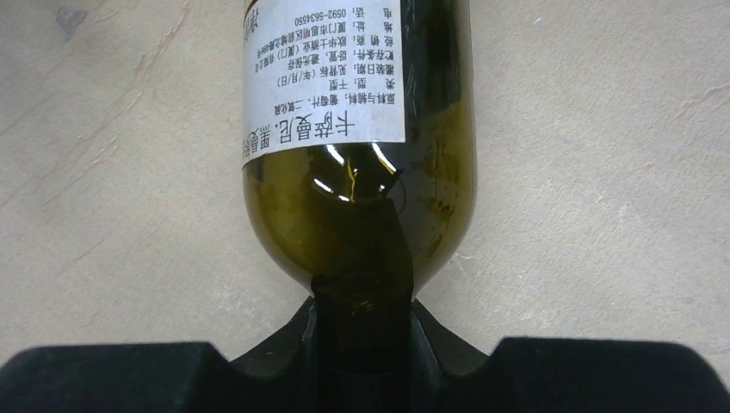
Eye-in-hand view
1. Please tell me whether the spot at pixel x=253, y=114 or the spot at pixel x=58, y=359 is farther from the camera.
The spot at pixel x=253, y=114.
2. Please report the distance between the lens and the spot at pixel x=280, y=95.
Roughly 10.0cm.
3. Is the spot at pixel x=278, y=313 at less than 9cm from the camera? True or false?
False.
4. At what distance from the camera does the spot at pixel x=198, y=165 appear?
Roughly 17.0cm.
5. The spot at pixel x=475, y=325 — depth?
Roughly 15.2cm.
6. What is the distance between the camera and the spot at pixel x=176, y=231?
Roughly 16.9cm.
